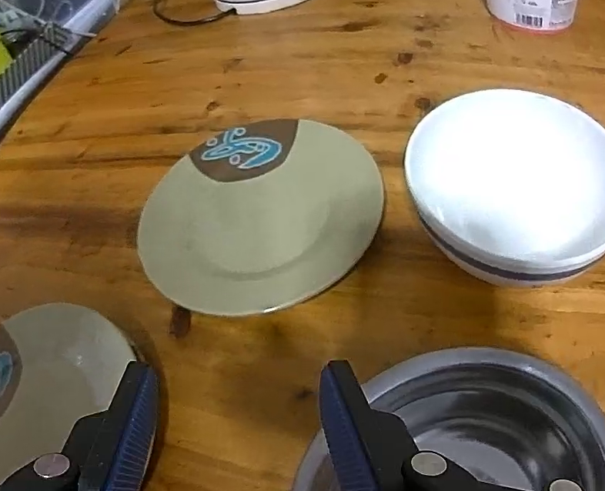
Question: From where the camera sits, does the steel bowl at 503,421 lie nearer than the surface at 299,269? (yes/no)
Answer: Yes.

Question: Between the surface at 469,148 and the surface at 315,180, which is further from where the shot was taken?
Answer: The surface at 315,180.

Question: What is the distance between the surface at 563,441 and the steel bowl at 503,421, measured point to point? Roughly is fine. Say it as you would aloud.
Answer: Three centimetres.

